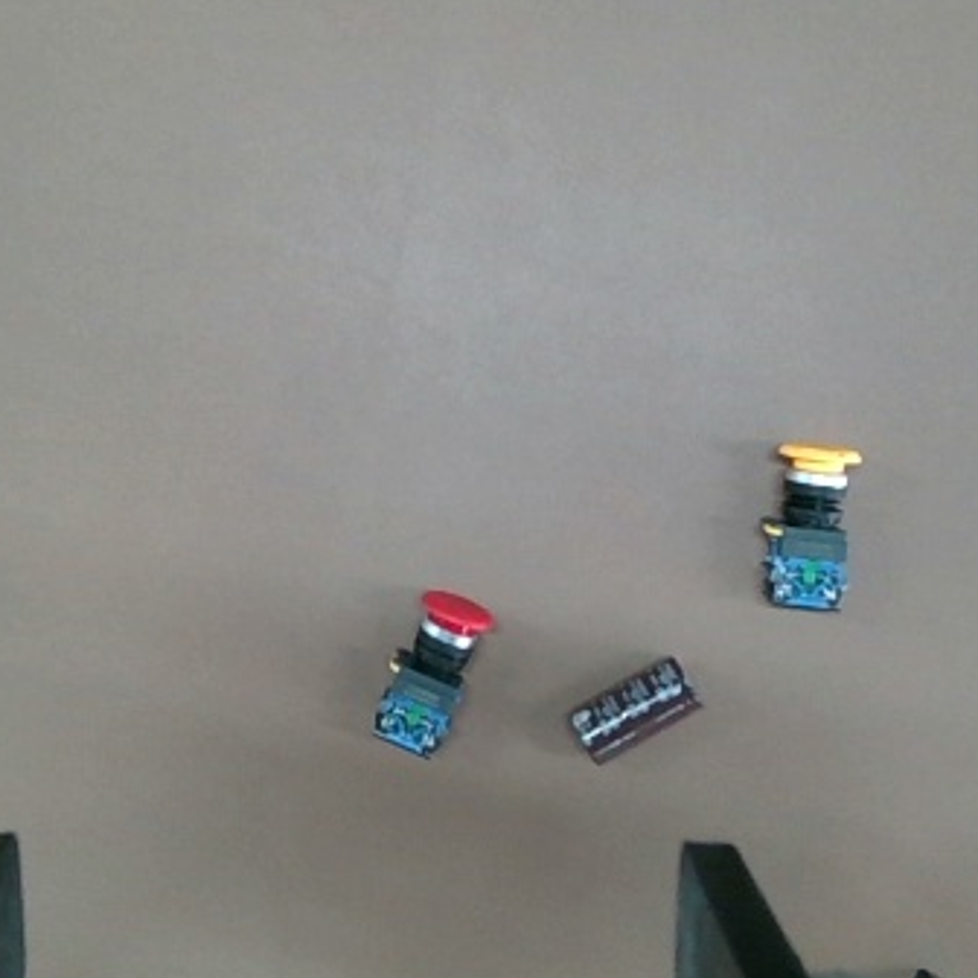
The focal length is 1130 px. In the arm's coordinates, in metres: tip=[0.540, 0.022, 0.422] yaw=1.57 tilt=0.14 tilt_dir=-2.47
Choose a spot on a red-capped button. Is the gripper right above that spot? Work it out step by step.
Red-capped button: pixel (458, 615)
Going straight down, the gripper lands at: (477, 567)
Offset right in the picture ≈ -0.009 m
Offset up in the picture ≈ -0.021 m
Picture right, in the arm's axes = (cos(yaw), sin(yaw)) = (cos(1.57), sin(1.57)) = (0.001, 1.000)
Picture up, in the arm's axes = (-sin(yaw), cos(yaw)) = (-1.000, 0.001)
Move = offset right × picture right + offset up × picture up = -0.009 × (0.001, 1.000) + (-0.021) × (-1.000, 0.001) = (0.021, -0.009) m
Target = tip + move = (0.540, 0.022) + (0.021, -0.009) = (0.561, 0.013) m
Length of the move = √(0.021² + (-0.009)²) = 0.023 m
Lined up (within 0.02 m)? 0.023 ≥ 0.02, so no
